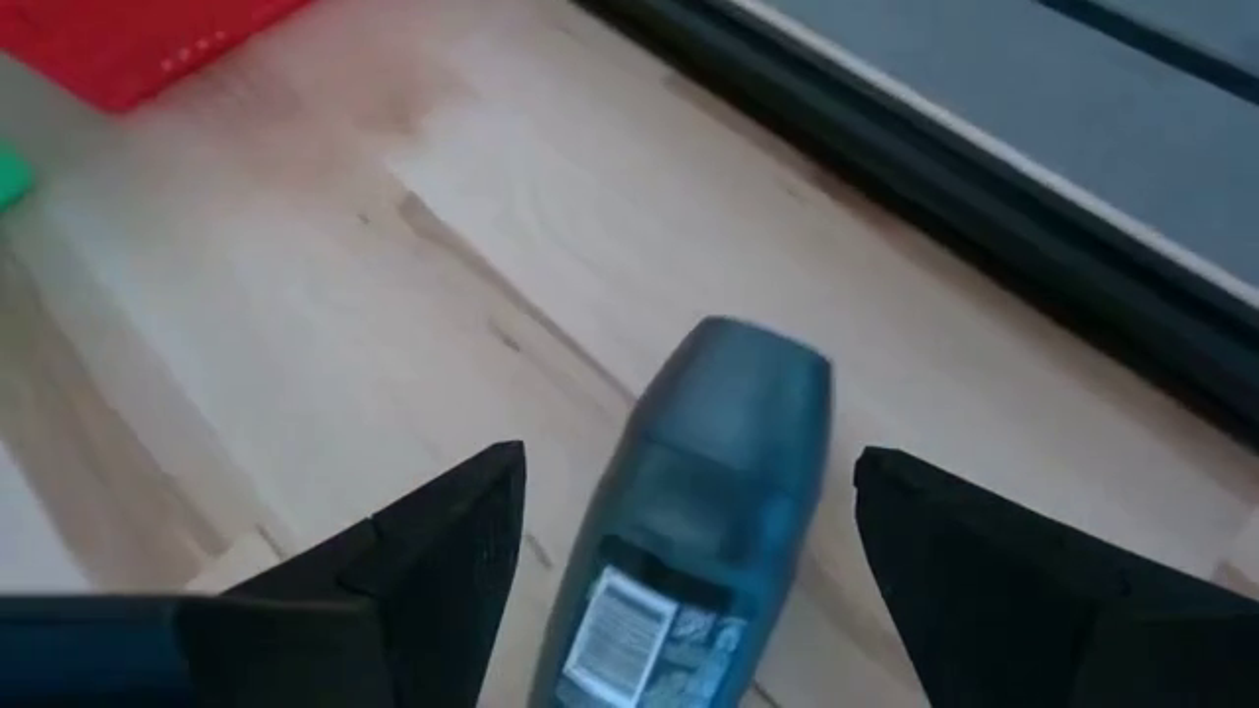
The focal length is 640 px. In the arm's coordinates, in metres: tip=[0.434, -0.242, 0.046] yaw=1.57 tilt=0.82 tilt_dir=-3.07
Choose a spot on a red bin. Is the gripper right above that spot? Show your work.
Red bin: at (111, 48)
Going straight down, the gripper lands at: (692, 488)
Gap right in the picture: about -0.183 m
Gap up in the picture: about 0.150 m
Picture right, in the arm's axes = (cos(yaw), sin(yaw)) = (cos(1.57), sin(1.57)) = (0.001, 1.000)
Picture up, in the arm's axes = (-sin(yaw), cos(yaw)) = (-1.000, 0.001)
Move = gap right * picture right + gap up * picture up = -0.183 * (0.001, 1.000) + 0.150 * (-1.000, 0.001) = (-0.150, -0.183) m
Target = tip + move = (0.434, -0.242) + (-0.150, -0.183) = (0.284, -0.425) m
Length of the move = sqrt((-0.150)^2 + (-0.183)^2) = 0.237 m
Lined up (within 0.02 m)? 0.237 >= 0.02, so no
